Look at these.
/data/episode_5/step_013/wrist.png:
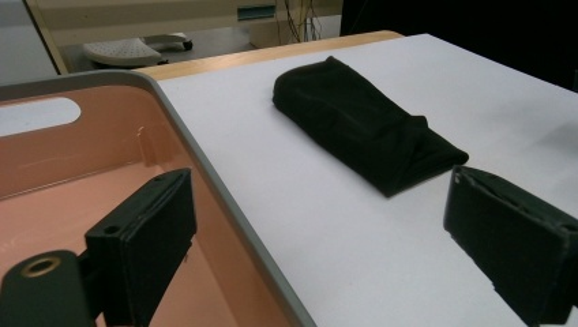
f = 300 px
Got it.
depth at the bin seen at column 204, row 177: 0.159 m
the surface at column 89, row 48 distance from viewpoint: 1.621 m
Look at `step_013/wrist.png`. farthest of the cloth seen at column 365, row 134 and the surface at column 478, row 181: The cloth seen at column 365, row 134
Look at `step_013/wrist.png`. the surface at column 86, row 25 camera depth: 1.155 m
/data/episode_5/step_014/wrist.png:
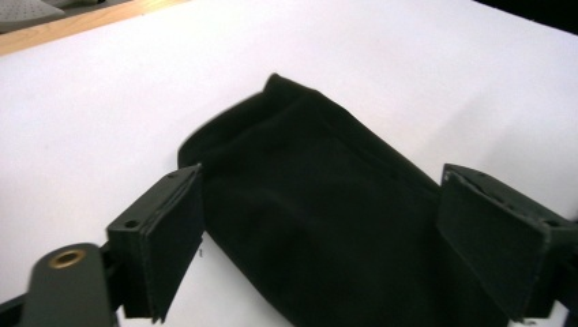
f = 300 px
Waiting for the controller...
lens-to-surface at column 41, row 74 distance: 0.282 m
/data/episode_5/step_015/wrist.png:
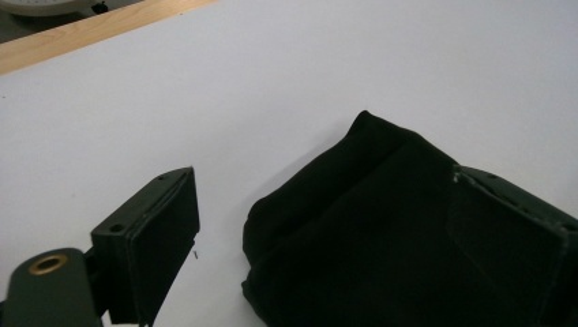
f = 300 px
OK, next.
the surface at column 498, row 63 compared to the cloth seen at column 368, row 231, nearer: The cloth seen at column 368, row 231
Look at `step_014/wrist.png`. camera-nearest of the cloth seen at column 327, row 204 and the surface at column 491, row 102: The cloth seen at column 327, row 204
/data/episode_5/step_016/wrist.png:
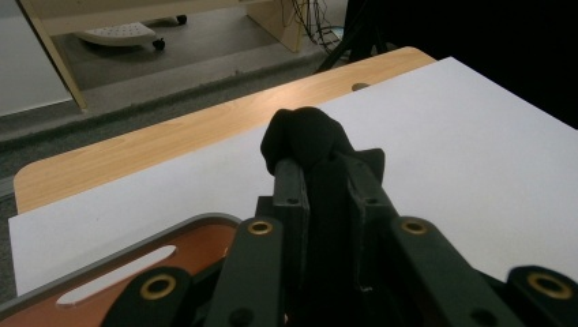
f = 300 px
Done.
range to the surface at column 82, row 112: 1.261 m
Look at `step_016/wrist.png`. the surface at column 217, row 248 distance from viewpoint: 0.268 m
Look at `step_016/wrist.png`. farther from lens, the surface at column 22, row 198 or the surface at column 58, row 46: The surface at column 58, row 46
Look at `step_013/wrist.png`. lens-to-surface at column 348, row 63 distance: 0.500 m
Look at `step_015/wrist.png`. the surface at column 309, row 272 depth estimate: 0.151 m
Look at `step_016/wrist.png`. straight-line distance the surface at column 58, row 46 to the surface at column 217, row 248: 1.428 m
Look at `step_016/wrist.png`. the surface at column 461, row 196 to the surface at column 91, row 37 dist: 1.797 m
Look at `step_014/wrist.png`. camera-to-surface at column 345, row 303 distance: 0.160 m
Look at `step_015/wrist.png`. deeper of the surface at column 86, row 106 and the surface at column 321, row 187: The surface at column 86, row 106
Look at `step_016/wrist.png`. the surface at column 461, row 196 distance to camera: 0.397 m
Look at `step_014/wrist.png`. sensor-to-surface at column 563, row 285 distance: 0.061 m
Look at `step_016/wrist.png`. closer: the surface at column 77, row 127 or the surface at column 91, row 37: The surface at column 77, row 127
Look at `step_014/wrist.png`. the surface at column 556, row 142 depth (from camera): 0.254 m
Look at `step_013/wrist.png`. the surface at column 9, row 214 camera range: 0.228 m
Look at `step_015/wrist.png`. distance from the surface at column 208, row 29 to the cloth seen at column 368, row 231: 0.250 m
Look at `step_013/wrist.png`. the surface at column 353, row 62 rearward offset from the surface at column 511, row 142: 0.148 m
